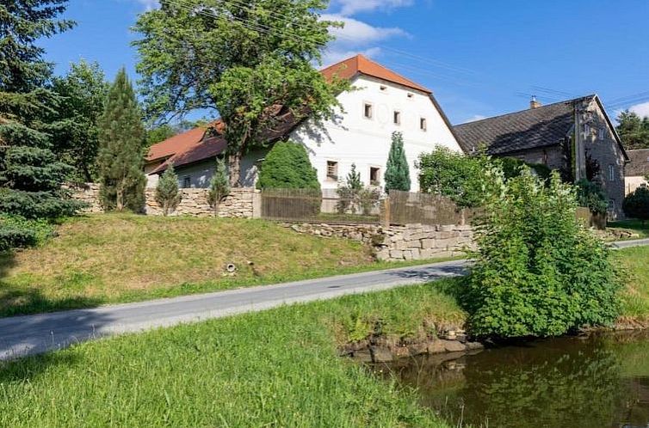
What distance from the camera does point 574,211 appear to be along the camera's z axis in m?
10.1

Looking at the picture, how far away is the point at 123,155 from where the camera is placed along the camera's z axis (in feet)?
65.1

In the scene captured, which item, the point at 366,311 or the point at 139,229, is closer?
the point at 366,311

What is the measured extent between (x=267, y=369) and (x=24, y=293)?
8.22m

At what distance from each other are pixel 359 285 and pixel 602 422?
6.33 meters

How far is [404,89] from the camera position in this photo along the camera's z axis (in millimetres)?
29422

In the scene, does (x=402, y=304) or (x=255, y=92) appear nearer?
(x=402, y=304)

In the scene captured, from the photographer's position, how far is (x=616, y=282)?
1066 centimetres

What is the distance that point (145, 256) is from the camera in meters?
14.2

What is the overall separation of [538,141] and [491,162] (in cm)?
2758

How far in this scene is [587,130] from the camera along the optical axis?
122 ft

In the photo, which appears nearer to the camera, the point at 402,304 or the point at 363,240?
the point at 402,304

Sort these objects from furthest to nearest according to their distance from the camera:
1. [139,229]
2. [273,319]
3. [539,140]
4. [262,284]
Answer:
[539,140] > [139,229] > [262,284] > [273,319]

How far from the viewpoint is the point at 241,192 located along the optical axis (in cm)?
2091

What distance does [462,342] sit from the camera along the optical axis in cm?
952

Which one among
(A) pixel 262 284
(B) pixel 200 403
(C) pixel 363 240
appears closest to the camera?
(B) pixel 200 403

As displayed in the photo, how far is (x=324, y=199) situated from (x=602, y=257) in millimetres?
11499

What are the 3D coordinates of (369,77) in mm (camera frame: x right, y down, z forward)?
(2470, -7456, 27719)

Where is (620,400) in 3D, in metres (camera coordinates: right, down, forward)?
(4.03, 2.55, 6.91)

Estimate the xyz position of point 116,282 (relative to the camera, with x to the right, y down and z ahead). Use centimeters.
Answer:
(-508, 167, 1238)

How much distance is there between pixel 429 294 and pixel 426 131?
21.5 metres

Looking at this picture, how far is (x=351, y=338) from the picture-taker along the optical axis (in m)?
8.41

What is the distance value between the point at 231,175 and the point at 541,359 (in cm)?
1870
